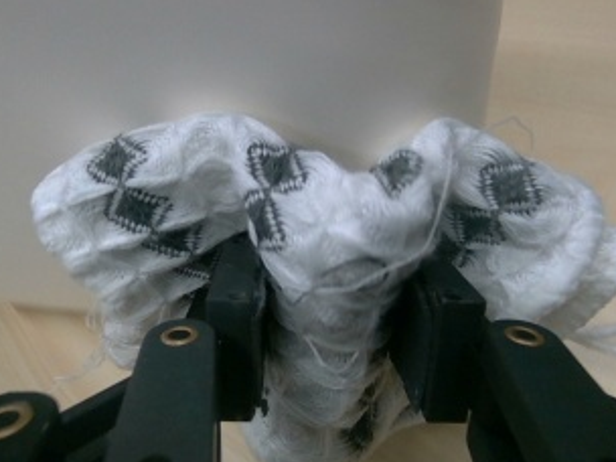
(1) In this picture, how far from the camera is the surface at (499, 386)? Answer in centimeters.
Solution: About 6 centimetres.
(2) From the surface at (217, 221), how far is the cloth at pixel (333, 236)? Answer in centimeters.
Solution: It comes to 3 centimetres.
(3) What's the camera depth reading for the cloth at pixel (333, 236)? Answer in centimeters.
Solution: 7 centimetres, roughly.
